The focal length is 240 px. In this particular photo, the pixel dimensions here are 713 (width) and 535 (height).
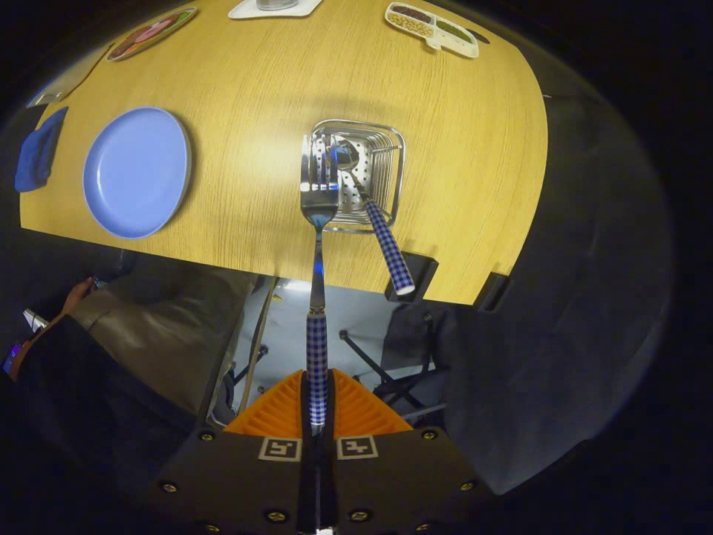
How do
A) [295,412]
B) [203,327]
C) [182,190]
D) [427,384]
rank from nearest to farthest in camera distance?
[295,412]
[182,190]
[203,327]
[427,384]

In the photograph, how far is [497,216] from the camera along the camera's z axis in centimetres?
32.7

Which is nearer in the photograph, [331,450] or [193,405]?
[331,450]

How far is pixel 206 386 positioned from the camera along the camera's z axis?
277 millimetres

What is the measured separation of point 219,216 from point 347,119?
21.6cm

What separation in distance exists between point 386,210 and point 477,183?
0.15 meters

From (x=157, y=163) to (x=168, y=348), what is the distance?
322mm

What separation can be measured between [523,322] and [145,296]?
1.03m

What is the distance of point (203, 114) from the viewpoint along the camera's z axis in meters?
0.20

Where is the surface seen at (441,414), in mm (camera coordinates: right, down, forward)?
(393, 697, 810)

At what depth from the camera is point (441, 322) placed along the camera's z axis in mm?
1101

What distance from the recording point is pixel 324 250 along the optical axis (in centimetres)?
32.1

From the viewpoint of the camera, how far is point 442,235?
1.088 feet

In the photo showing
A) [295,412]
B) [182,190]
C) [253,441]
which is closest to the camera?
[253,441]

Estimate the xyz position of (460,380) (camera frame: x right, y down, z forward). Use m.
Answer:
(0.450, 0.519, 0.837)

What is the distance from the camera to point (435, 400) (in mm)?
952

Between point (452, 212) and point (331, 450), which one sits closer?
point (331, 450)

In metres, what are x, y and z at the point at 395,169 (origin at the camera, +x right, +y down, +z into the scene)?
(0.052, -0.139, 0.278)

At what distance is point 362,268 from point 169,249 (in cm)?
29.3

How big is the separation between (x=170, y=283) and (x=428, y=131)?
57.5 centimetres

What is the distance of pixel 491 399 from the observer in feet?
2.13

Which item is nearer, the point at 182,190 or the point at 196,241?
the point at 182,190

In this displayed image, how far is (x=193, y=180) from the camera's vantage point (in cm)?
24.7
